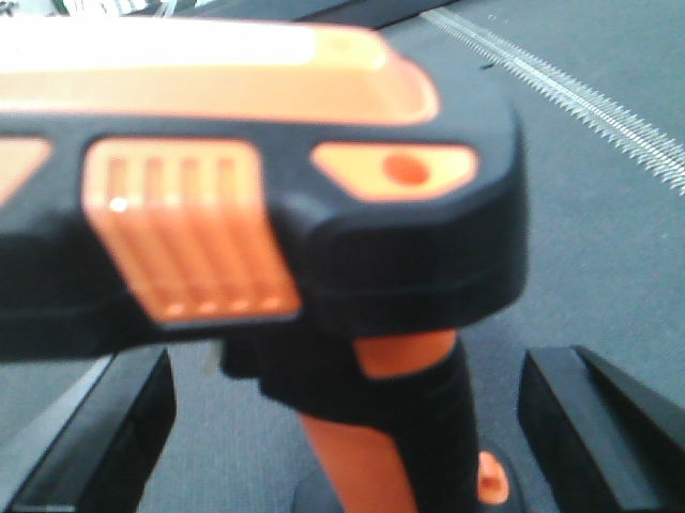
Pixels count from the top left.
Prompt: Next: point (681, 21) or the orange handle near (364, 454), which is closer to the camera? If it isn't there, say "NOT_FOUND".
Response: orange handle near (364, 454)

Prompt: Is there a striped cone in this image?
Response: no

